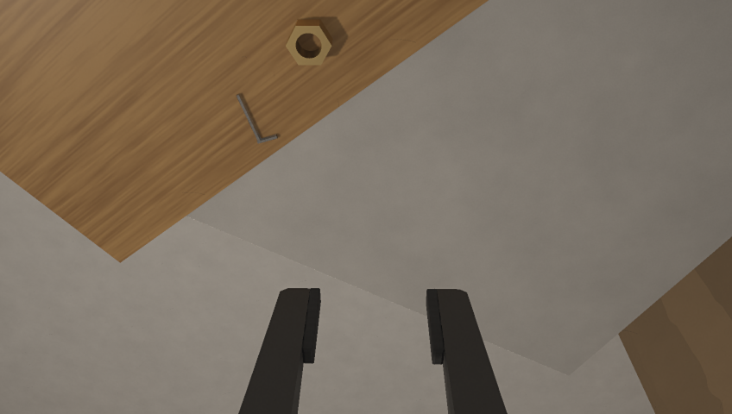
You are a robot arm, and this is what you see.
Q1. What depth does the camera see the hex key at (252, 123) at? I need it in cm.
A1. 42.1 centimetres

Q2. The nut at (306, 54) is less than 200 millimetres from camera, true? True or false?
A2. false

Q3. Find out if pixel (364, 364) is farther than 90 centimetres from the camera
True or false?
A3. true

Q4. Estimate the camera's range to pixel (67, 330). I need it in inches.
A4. 58.4 inches

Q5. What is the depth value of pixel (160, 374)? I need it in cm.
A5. 158.0 centimetres

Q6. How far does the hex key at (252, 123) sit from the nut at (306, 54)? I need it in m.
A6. 0.068 metres

